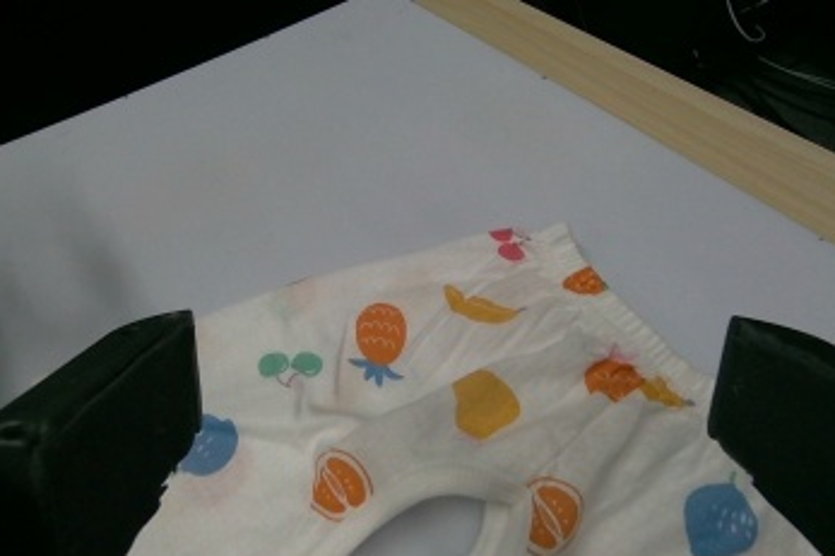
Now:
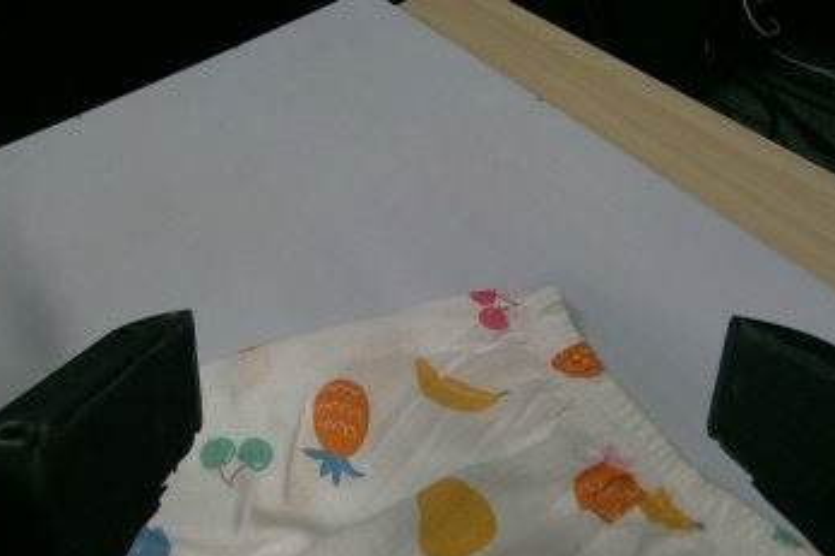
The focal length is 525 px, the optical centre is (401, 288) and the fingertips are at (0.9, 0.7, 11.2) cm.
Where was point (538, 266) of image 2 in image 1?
[547, 211]
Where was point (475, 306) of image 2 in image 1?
[494, 243]
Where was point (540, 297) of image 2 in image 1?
[550, 231]
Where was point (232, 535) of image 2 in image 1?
[293, 421]
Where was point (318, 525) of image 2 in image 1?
[366, 415]
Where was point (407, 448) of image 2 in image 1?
[441, 353]
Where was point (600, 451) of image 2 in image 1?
[606, 349]
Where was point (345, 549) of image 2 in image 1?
[393, 424]
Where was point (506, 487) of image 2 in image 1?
[527, 378]
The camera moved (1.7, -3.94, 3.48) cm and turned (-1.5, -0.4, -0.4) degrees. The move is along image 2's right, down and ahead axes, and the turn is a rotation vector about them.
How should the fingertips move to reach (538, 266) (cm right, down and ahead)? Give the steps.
Match in image 1: (547, 211)
Lens distortion: small
Corrected for the turn = (547, 211) rotated by (1.5, 0.4, 0.4) degrees = (552, 198)
Disparity in y = 198 - 266 = -68 px
Pixels from centre = 198 - 288 = -90 px
Depth = (focal length · move down - pixels from centre · move ahead) / disparity = (525 · (-3.94) - (-90) · 3.48) / (-68) = (-2068.5 - (-313.2)) / (-68) = -1755.3 / (-68) = 25.8 cm
Right of the camera = (x - centre x) · depth / focal length = (538 - 401) · 25.8 / 525 = 6.7 cm
Down from the camera = (y - centre y) · depth / focal length = (266 - 288) · 25.8 / 525 = -1.1 cm
Offset = (right, down, depth) - fingertips = (6.7, -1.1, 25.8) - (0.9, 0.7, 11.2) = (5.8, -1.8, 14.6) cm
Would closing now pinch that exact spot? no
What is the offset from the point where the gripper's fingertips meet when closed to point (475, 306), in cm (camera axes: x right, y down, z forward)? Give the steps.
Match in image 1: (494, 243)
Lens distortion: small
Corrected for the turn = (494, 243) rotated by (1.5, 0.4, 0.4) degrees = (498, 230)
Disparity in y = 230 - 306 = -76 px
Pixels from centre = 230 - 288 = -58 px
Depth = (focal length · move down - pixels from centre · move ahead) / disparity = (525 · (-3.94) - (-58) · 3.48) / (-76) = (-2068.5 - (-201.84)) / (-76) = -1866.66 / (-76) = 24.6 cm
Right of the camera = (x - centre x) · depth / focal length = (475 - 401) · 24.6 / 525 = 3.5 cm
Down from the camera = (y - centre y) · depth / focal length = (306 - 288) · 24.6 / 525 = 0.8 cm
Offset = (right, down, depth) - fingertips = (3.5, 0.8, 24.6) - (0.9, 0.7, 11.2) = (2.6, 0.1, 13.4) cm
Would closing now pinch that exact spot? no
